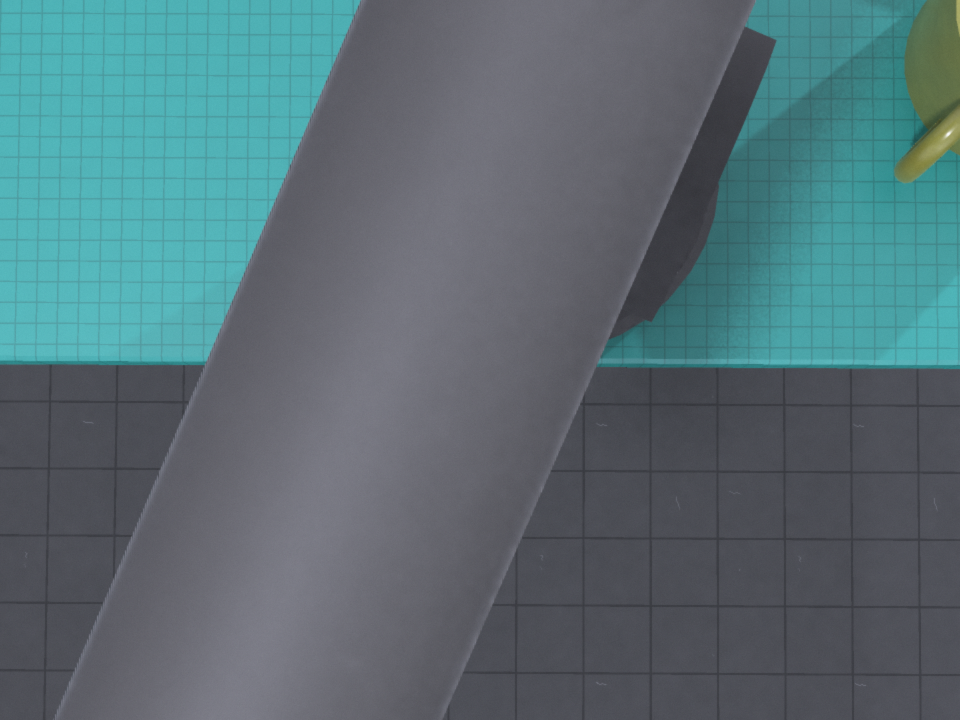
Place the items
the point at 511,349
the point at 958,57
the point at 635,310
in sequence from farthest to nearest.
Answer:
the point at 958,57, the point at 635,310, the point at 511,349

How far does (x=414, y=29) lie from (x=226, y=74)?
49.1 cm

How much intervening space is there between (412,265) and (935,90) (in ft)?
1.614

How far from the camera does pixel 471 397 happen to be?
1.568 ft

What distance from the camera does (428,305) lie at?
1.552ft

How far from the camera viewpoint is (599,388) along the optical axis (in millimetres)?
1878

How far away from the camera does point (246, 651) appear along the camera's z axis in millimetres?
477

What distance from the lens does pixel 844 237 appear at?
0.952m

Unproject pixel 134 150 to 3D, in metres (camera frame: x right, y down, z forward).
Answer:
(-0.149, -0.090, 0.955)

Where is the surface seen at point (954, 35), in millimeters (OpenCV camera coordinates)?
(183, -125, 859)

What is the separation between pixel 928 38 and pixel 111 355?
0.367m

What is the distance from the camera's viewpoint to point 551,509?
6.137 ft

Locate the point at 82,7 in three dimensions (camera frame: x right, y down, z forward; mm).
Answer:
(-172, -152, 960)

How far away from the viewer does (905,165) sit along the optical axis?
2.902 ft

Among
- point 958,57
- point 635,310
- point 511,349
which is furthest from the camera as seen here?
point 958,57

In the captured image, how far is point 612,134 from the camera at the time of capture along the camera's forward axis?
47.7cm

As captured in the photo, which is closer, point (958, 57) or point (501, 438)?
point (501, 438)

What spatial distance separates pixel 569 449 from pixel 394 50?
140.4 centimetres

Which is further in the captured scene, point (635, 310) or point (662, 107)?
point (635, 310)

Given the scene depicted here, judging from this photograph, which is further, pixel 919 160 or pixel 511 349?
pixel 919 160

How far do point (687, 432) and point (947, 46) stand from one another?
1.019 m

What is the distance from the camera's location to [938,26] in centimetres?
88.5

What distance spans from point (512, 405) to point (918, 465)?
1.438m
